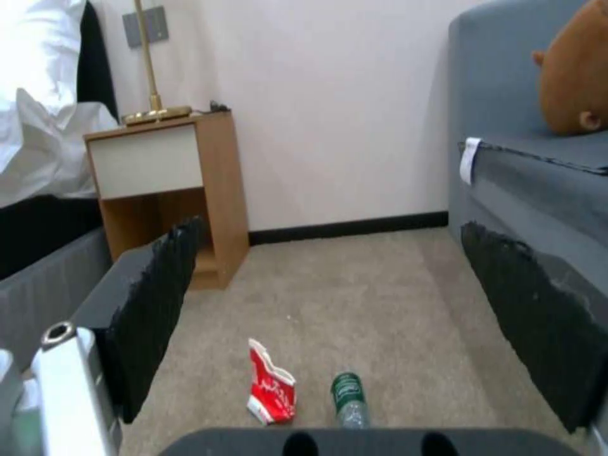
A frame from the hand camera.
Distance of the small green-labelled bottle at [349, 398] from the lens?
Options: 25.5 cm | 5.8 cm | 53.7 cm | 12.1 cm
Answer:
53.7 cm
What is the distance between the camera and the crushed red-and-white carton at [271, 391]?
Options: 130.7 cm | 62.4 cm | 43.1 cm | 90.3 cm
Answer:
62.4 cm
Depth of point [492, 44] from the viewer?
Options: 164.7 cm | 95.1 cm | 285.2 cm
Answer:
95.1 cm
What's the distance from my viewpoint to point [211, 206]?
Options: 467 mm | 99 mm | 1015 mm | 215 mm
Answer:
1015 mm
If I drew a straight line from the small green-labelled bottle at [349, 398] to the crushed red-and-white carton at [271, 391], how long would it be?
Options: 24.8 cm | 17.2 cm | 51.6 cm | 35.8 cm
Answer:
17.2 cm
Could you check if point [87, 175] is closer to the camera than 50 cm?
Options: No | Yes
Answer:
No
